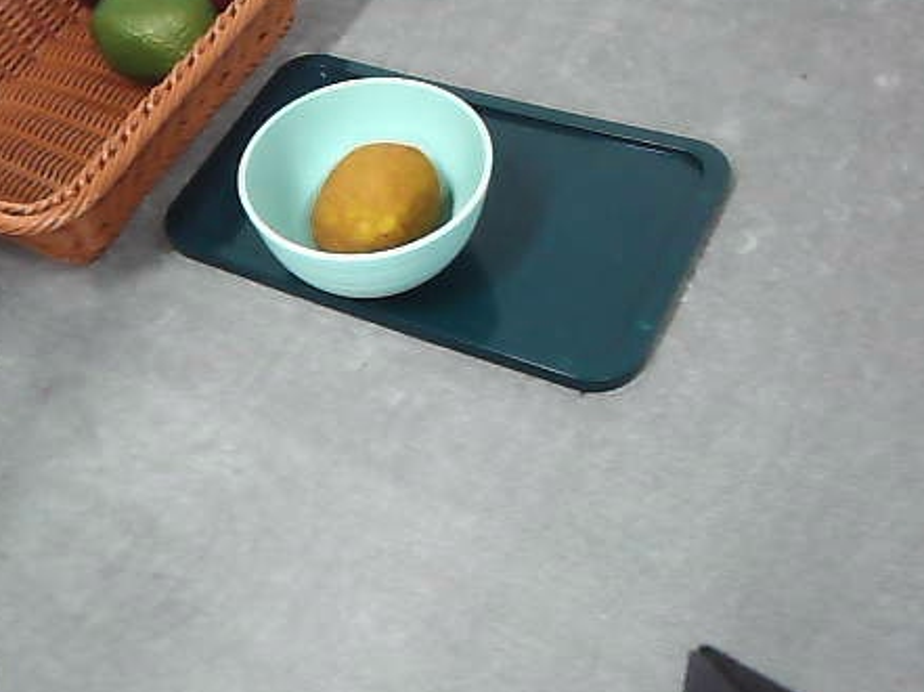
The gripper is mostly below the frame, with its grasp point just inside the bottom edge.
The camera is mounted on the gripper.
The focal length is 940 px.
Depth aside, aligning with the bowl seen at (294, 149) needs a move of 0.022 metres left and 0.042 metres up.
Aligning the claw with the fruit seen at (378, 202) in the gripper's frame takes 0.019 metres right and 0.021 metres up.
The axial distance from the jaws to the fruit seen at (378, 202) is 0.351 metres.
